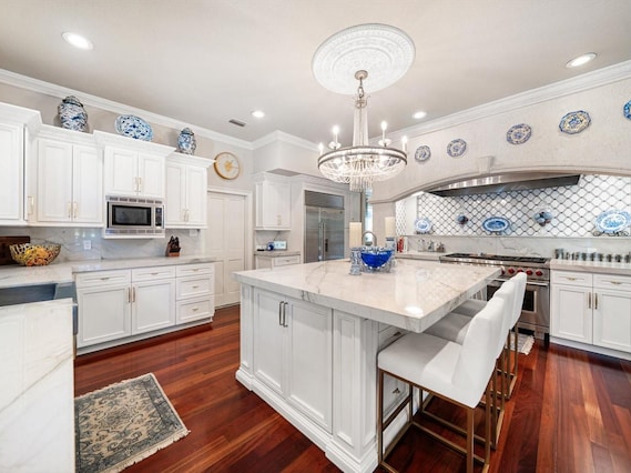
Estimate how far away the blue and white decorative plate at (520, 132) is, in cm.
312.9
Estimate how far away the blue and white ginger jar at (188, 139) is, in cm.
372.1
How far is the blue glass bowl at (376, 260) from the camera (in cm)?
230.9
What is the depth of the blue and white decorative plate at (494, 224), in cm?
391.1
